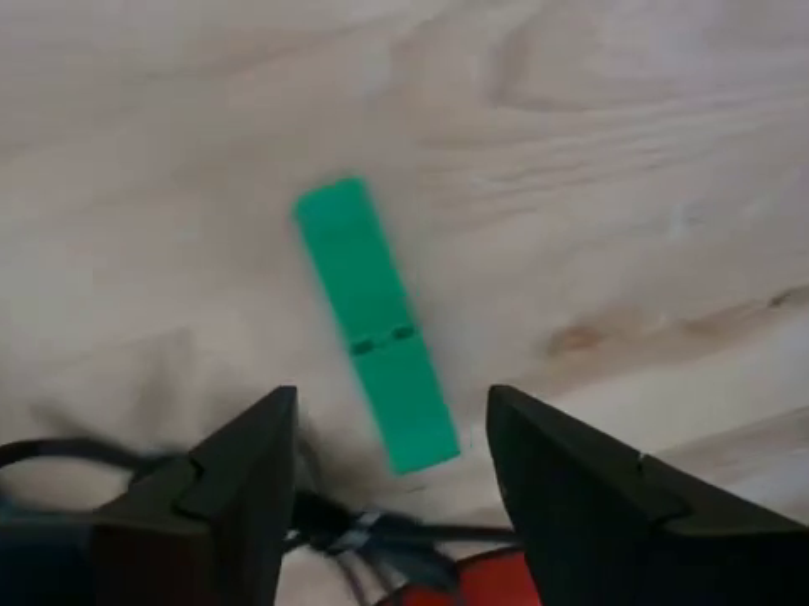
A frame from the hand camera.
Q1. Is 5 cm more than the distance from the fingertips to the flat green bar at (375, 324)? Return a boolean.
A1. true

